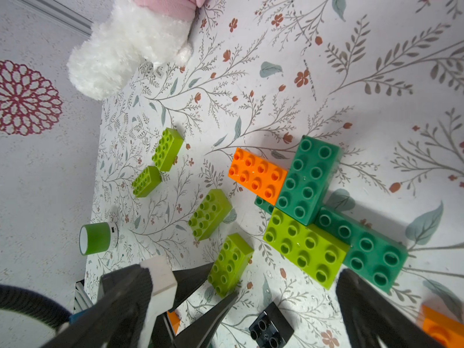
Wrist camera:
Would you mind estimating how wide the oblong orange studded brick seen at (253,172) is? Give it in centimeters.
3.2 centimeters
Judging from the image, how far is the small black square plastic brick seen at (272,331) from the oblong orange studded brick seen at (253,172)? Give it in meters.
0.147 meters
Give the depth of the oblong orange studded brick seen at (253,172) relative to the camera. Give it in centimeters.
19.3 centimeters
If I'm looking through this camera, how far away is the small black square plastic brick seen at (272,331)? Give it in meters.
0.191 meters
